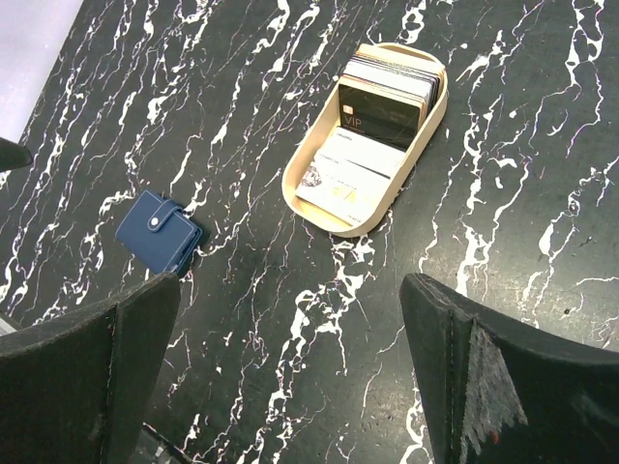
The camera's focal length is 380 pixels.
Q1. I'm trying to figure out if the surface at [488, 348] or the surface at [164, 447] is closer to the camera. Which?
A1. surface at [488, 348]

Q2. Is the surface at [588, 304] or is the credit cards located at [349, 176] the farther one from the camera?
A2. credit cards located at [349, 176]

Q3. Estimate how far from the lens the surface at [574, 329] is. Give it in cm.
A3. 30.3

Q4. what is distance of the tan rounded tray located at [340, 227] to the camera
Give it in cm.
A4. 37.7

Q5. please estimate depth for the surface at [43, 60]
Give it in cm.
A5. 62.9

